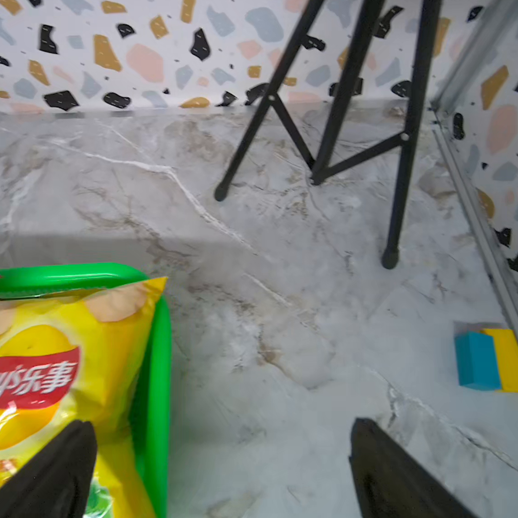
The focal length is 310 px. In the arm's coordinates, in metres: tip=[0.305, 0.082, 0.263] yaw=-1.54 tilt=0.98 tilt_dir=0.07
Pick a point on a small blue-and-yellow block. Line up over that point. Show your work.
Small blue-and-yellow block: at (474, 345)
Spot straight below the gripper: (239, 441)
Gap right in the picture ≈ 0.245 m
Gap up in the picture ≈ 0.081 m
Picture right, in the arm's axes = (cos(yaw), sin(yaw)) = (cos(-1.54), sin(-1.54)) = (0.031, -1.000)
Picture up, in the arm's axes = (-sin(yaw), cos(yaw)) = (1.000, 0.031)
Move = gap right · picture right + gap up · picture up = 0.245 · (0.031, -1.000) + 0.081 · (1.000, 0.031) = (0.089, -0.242) m
New position = tip + move = (0.305, 0.082) + (0.089, -0.242) = (0.394, -0.160) m
Length of the move = √(0.089² + (-0.242)²) = 0.258 m
Lined up to begin with (within 0.02 m)? 0.258 ≥ 0.02, so no
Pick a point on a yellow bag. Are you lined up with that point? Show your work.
Yellow bag: at (53, 357)
Spot straight below the gripper: (239, 441)
Gap right in the picture ≈ -0.121 m
Gap up in the picture ≈ 0.044 m
Picture right, in the arm's axes = (cos(yaw), sin(yaw)) = (cos(-1.54), sin(-1.54)) = (0.031, -1.000)
Picture up, in the arm's axes = (-sin(yaw), cos(yaw)) = (1.000, 0.031)
Move = gap right · picture right + gap up · picture up = -0.121 · (0.031, -1.000) + 0.044 · (1.000, 0.031) = (0.040, 0.122) m
New position = tip + move = (0.305, 0.082) + (0.040, 0.122) = (0.345, 0.204) m
Length of the move = √(0.040² + 0.122²) = 0.128 m
Lined up (within 0.02 m)? 0.128 ≥ 0.02, so no
